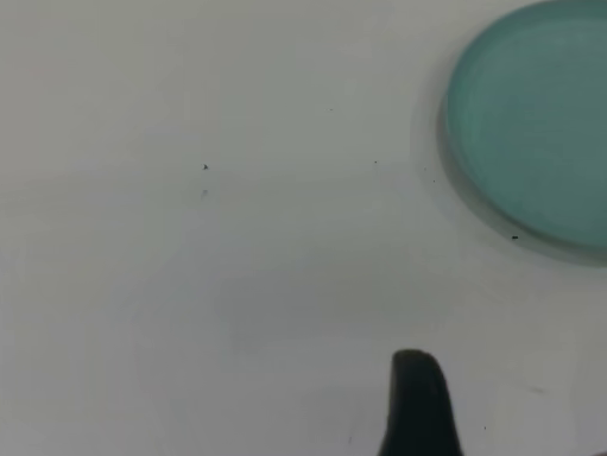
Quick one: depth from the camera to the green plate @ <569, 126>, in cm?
50.0cm
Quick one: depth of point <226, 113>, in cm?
52.9cm
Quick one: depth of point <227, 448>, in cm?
41.7cm
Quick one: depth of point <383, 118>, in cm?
51.7cm
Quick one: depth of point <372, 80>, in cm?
53.3cm
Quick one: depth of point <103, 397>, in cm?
43.6cm
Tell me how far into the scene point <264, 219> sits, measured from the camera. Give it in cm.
48.6cm
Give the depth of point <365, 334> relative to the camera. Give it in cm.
44.3cm
